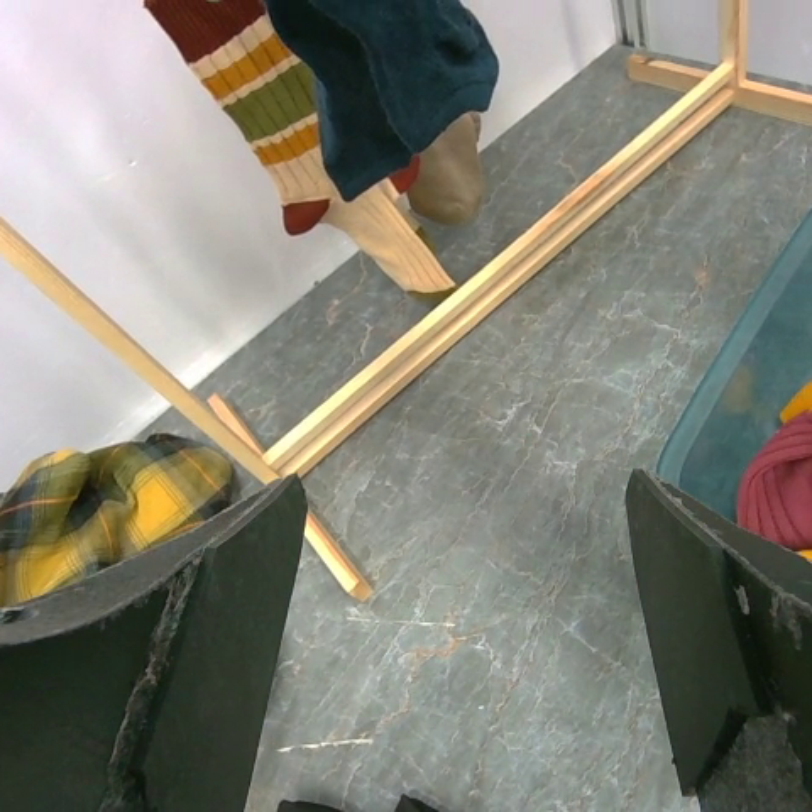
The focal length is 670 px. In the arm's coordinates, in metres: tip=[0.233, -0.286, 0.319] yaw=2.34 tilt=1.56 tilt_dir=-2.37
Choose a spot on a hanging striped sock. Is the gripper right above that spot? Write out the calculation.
Hanging striped sock: at (251, 93)
Spot straight below the gripper: (631, 759)
Gap right in the image ≈ -0.161 m
Gap up in the image ≈ 0.352 m
Image right, in the arm's axes = (cos(yaw), sin(yaw)) = (cos(2.34), sin(2.34)) = (-0.696, 0.718)
Image up, in the arm's axes = (-sin(yaw), cos(yaw)) = (-0.718, -0.696)
Move = gap right · image right + gap up · image up = -0.161 · (-0.696, 0.718) + 0.352 · (-0.718, -0.696) = (-0.141, -0.361) m
Goal = tip + move = (0.233, -0.286) + (-0.141, -0.361) = (0.092, -0.647) m
Distance to move = √((-0.141)² + (-0.361)²) = 0.388 m
Lined up (within 0.02 m)? 0.388 ≥ 0.02, so no
